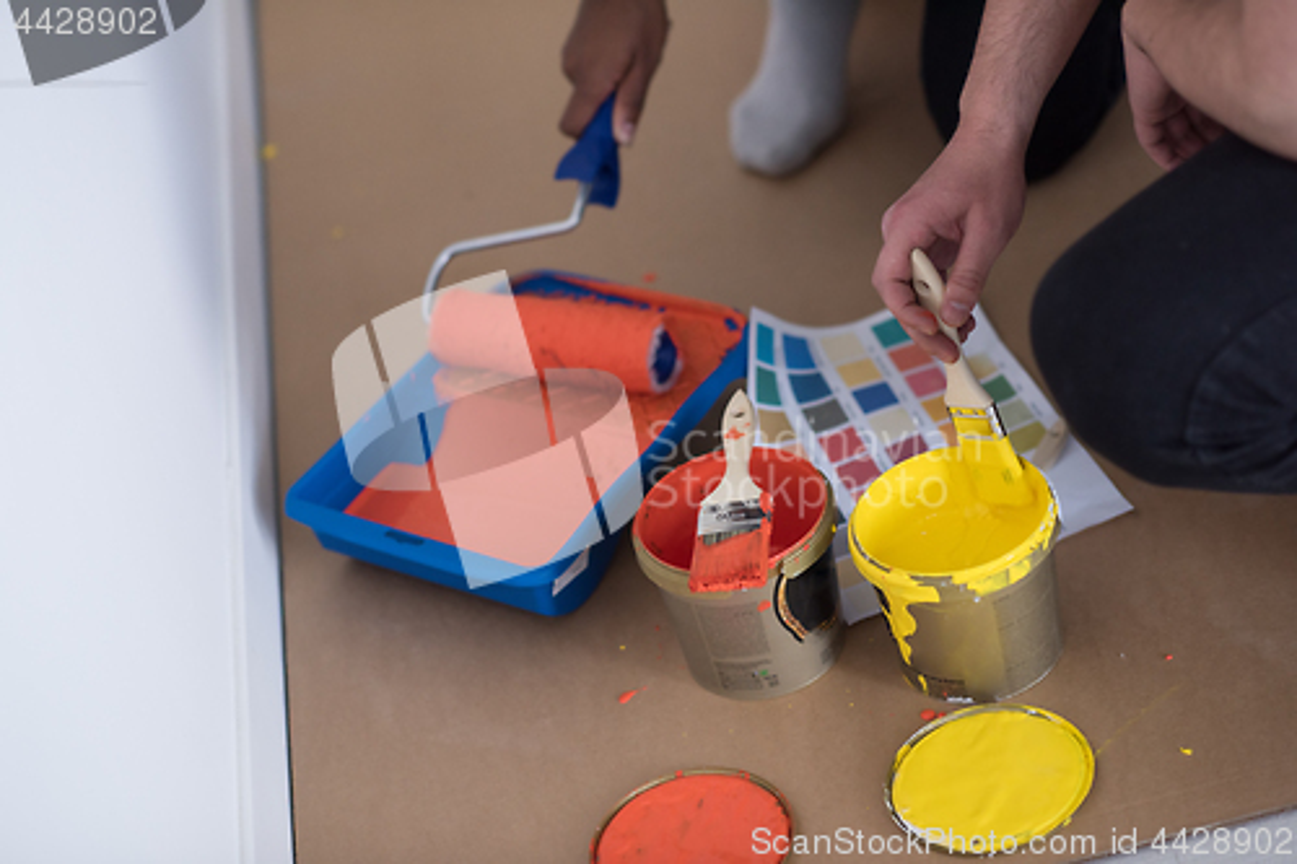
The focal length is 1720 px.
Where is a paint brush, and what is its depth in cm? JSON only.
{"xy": [971, 406], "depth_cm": 97.3}
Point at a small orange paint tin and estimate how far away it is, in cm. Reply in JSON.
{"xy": [763, 613], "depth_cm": 99.7}
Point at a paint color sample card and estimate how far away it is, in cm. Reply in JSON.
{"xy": [898, 416], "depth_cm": 120.3}
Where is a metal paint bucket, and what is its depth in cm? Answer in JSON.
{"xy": [968, 598], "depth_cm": 94.4}
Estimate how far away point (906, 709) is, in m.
1.015
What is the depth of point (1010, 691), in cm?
99.9
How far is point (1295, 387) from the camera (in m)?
0.846
